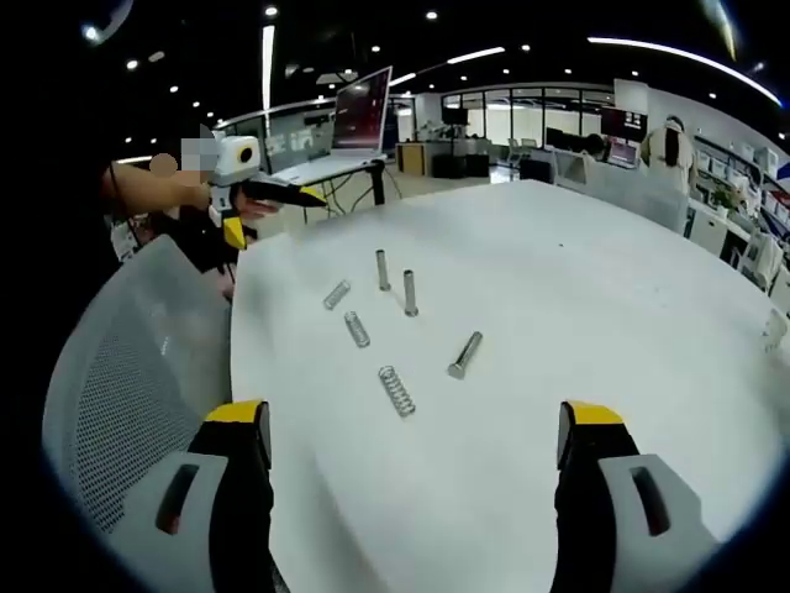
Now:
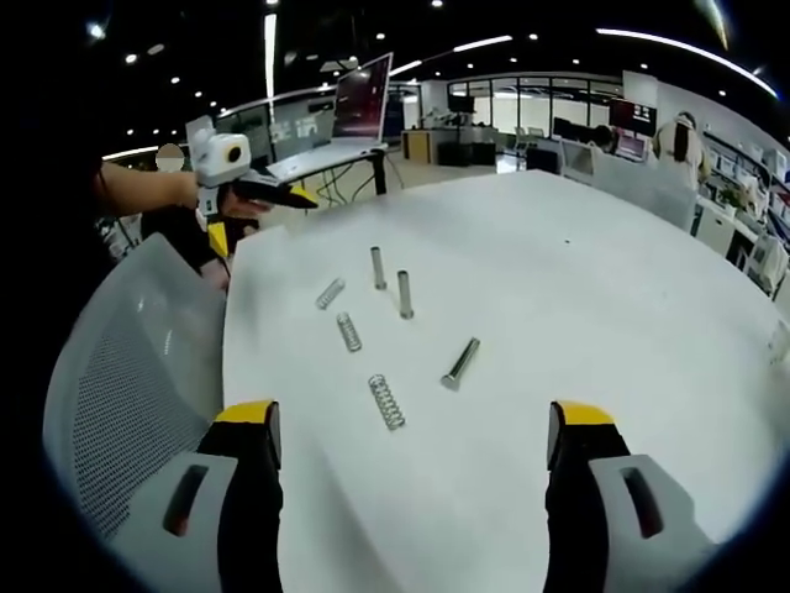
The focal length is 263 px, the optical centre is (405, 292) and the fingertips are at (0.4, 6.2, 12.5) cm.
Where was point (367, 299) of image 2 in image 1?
[372, 299]
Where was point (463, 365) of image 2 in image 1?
[467, 355]
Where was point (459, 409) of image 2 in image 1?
[466, 396]
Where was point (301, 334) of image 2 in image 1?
[309, 333]
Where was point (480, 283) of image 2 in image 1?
[480, 283]
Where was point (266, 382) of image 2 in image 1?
[271, 379]
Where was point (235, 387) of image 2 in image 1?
[246, 383]
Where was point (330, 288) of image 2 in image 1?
[336, 290]
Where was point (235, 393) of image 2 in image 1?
[244, 389]
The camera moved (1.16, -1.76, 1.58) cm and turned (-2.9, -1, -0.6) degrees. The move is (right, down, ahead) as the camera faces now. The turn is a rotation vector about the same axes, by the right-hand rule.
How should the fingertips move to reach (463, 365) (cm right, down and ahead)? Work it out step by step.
Match in image 1: (467, 355)
Lens distortion: small
Without the rotation = (467, 355) rotated by (2.9, 1, 0.6) degrees = (471, 342)
Disparity in y = 342 − 365 = -23 px
Pixels from centre = 342 − 292 = 50 px
Depth = (focal length × move down − pixels from centre × move ahead) ÷ disparity = (263 × (-1.76) − 50 × 1.58) ÷ (-23) = (-462.88 − 79) ÷ (-23) = -541.88 ÷ (-23) = 23.6 cm
Right of the camera ≈ 5.4 cm
Down from the camera ≈ 6.8 cm
From the fingertips = (right, down, depth) − fingertips = (5.4, 6.8, 23.6) − (0.4, 6.2, 12.5) = (5.0, 0.6, 11.1) cm
Between the fingers? no
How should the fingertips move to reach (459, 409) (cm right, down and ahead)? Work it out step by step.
Match in image 1: (466, 396)
Lens distortion: too large to triangulate
Estimated depth ≈ 20.4 cm
Right of the camera ≈ 4.6 cm
Down from the camera ≈ 9.9 cm
From the fingertips = (right, down, depth) − fingertips = (4.6, 9.9, 20.4) − (0.4, 6.2, 12.5) = (4.2, 3.7, 7.9) cm
Between the fingers? no
